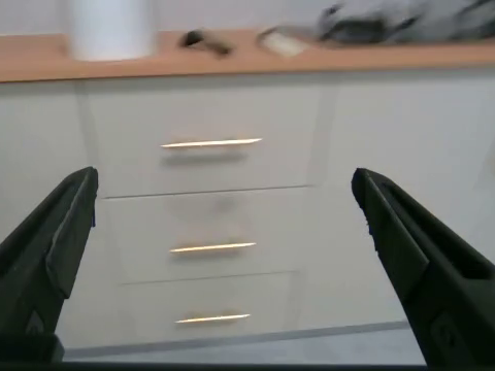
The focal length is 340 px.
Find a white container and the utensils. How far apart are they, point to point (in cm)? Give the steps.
White container: pixel (109, 26), depth ≈ 50.9 cm
Utensils: pixel (206, 41), depth ≈ 63.8 cm
Difference in the image plane ≈ 15.2 cm
Depth difference = 63.8 − 50.9 = 12.9 cm
Straight-line distance = √(difference in the image plane² + depth difference²) = √(15.2² + 12.9²) = 19.9 cm
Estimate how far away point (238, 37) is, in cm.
83.2
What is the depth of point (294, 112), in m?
0.610
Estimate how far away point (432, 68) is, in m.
0.591
